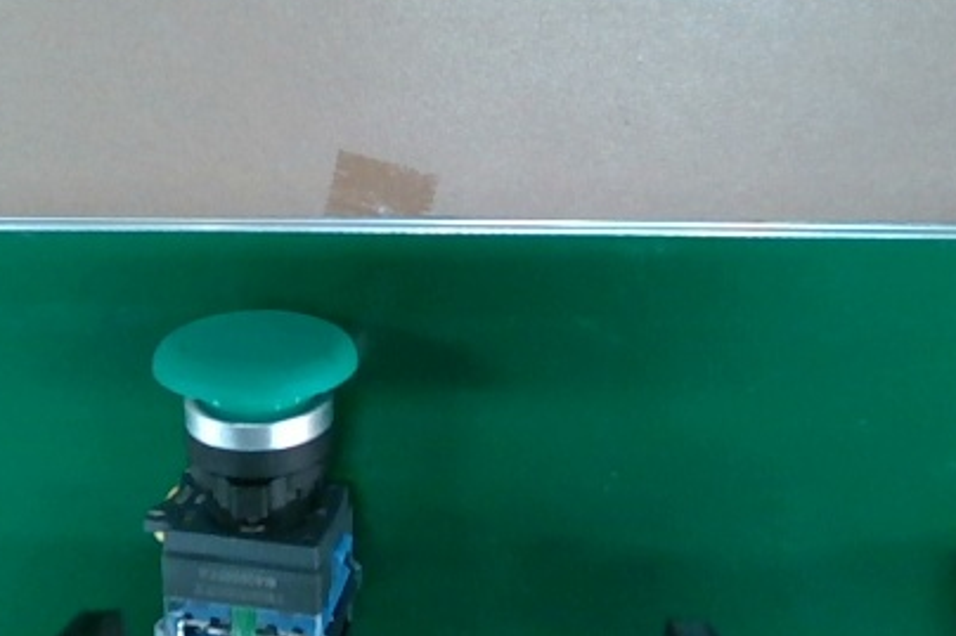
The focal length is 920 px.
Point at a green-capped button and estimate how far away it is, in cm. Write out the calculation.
Pixel: (259, 365)
Edges: (154, 366), (356, 366)
Size in pixels = 356 - 154 = 202 px
Actual size ≈ 3.9 cm
Depth = focal length × actual size / size in pixels = 920 × 3.9 / 202 = 17.8 cm
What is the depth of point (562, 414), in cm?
19.3
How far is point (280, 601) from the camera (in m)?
0.174
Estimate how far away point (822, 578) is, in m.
0.194
